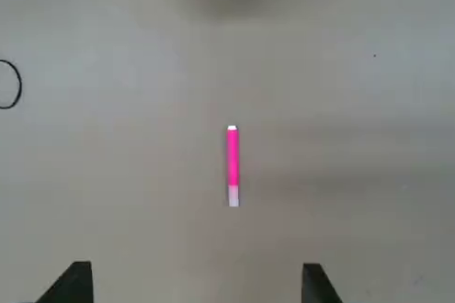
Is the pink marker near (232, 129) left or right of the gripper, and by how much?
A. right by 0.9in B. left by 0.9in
A. right by 0.9in
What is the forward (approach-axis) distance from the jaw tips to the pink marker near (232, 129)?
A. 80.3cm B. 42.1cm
B. 42.1cm
